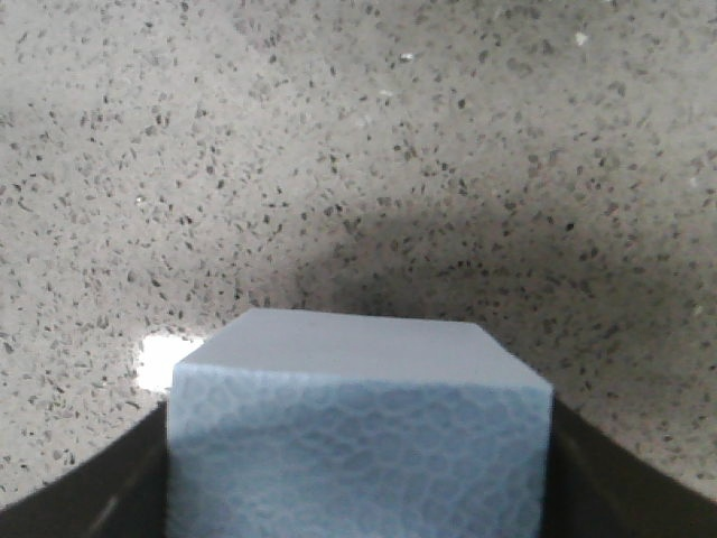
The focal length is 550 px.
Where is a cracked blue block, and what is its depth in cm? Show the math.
Position in the image: (317, 425)
Opposite edges: (168, 423), (549, 423)
Span in the image = 549 - 168 = 381 px
True span ≈ 5.9 cm
Distance = focal length · true span / span in the image = 550 · 5.9 / 381 = 8.5 cm
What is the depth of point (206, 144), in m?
0.161
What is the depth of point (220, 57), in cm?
15.9
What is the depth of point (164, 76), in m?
0.161
